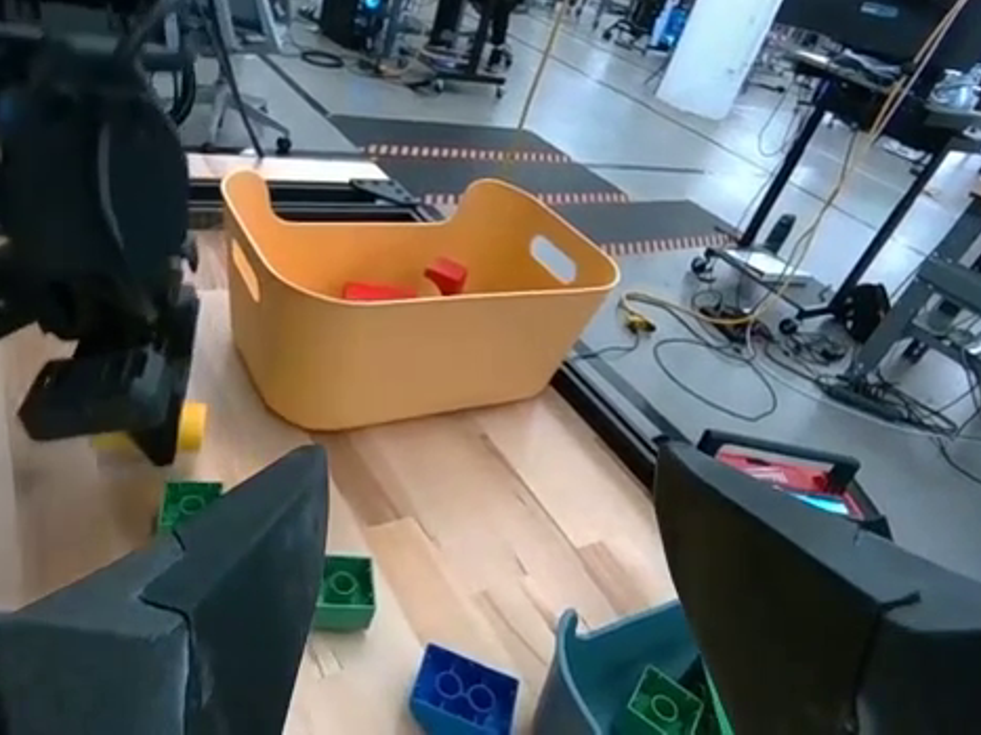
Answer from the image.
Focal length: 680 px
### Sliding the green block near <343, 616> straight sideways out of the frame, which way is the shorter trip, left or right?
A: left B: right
A: left

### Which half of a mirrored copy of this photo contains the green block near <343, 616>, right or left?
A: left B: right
B: right

